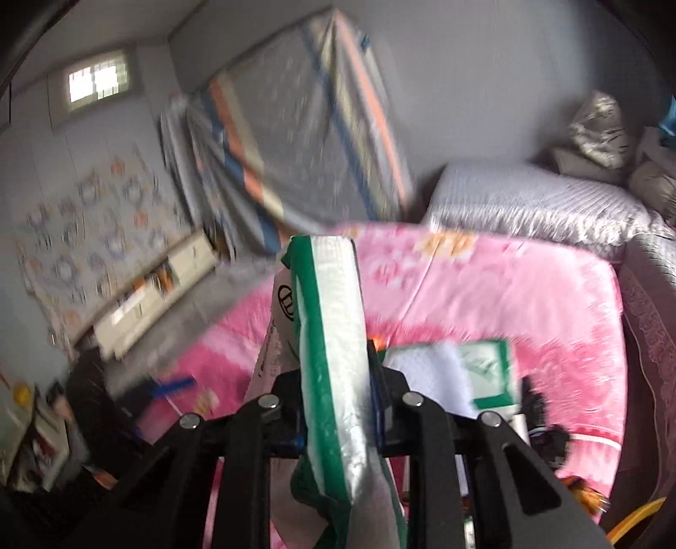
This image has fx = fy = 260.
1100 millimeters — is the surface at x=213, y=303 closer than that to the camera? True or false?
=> False
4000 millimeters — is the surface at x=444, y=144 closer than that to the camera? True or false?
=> True
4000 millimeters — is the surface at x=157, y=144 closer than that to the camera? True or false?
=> True
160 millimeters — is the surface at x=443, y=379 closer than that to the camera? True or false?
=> False
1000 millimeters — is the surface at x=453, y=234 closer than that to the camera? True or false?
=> True
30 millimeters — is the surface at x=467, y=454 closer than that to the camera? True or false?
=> False
